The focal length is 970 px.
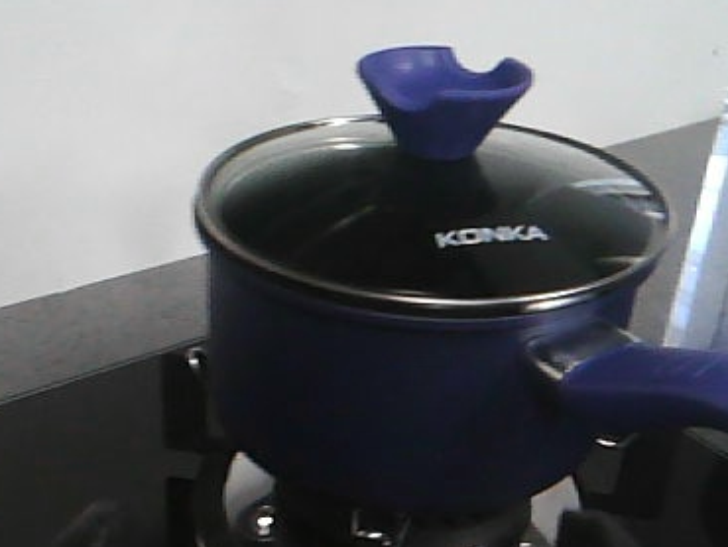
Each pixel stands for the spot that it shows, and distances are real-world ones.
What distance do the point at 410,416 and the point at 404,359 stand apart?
20 mm

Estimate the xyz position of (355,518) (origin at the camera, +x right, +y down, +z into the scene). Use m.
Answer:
(-0.003, 0.086, 0.337)

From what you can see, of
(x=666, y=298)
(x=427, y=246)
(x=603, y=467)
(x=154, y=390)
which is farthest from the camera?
(x=666, y=298)

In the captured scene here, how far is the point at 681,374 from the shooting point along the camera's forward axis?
0.835 ft

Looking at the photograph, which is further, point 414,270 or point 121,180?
point 121,180

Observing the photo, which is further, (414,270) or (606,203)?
(606,203)

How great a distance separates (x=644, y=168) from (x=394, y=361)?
21.40 inches

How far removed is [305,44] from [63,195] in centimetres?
17.5

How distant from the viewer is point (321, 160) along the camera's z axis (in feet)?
1.195

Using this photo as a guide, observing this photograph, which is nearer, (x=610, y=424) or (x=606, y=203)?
(x=610, y=424)

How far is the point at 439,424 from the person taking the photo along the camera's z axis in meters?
0.298

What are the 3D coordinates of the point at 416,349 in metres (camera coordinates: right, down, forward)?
(0.016, 0.023, 0.288)

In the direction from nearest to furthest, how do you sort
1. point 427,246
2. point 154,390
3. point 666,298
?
point 427,246
point 154,390
point 666,298

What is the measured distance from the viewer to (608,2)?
0.757 m

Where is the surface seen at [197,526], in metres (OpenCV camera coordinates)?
(-0.067, 0.103, 0.391)

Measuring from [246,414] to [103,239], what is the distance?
11.14 inches

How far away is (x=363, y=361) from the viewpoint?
291mm

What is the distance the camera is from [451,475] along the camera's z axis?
1.010 feet

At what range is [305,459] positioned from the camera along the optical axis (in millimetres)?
316

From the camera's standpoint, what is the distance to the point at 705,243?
0.663 m

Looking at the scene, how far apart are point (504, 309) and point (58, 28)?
33.1 centimetres

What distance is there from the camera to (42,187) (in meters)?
0.537

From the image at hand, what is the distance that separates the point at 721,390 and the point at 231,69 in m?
0.406
